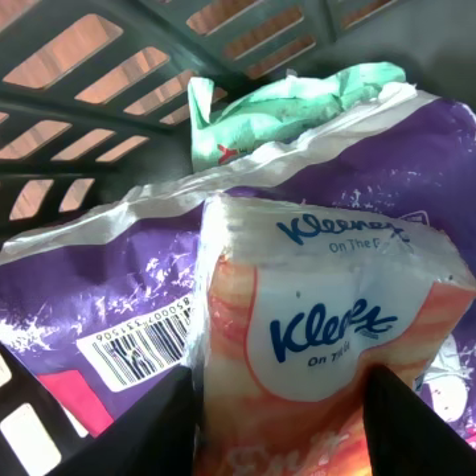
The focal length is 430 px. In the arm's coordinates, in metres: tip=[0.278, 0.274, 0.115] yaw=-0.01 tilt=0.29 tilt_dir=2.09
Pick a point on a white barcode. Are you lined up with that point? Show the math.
White barcode: at (132, 351)
Going straight down, the gripper lands at: (274, 390)
Error right in the image ≈ -0.035 m
Error up in the image ≈ 0.005 m
Image right, in the arm's axes = (cos(yaw), sin(yaw)) = (cos(-0.01), sin(-0.01)) = (1.000, -0.010)
Image up, in the arm's axes = (-sin(yaw), cos(yaw)) = (0.010, 1.000)
Move = error right × image right + error up × image up = -0.035 × (1.000, -0.010) + 0.005 × (0.010, 1.000) = (-0.035, 0.005) m
New position = tip + move = (0.278, 0.274) + (-0.035, 0.005) = (0.243, 0.279) m
Distance to move = √((-0.035)² + 0.005²) = 0.035 m
Lined up (within 0.02 m)? 0.035 ≥ 0.02, so no
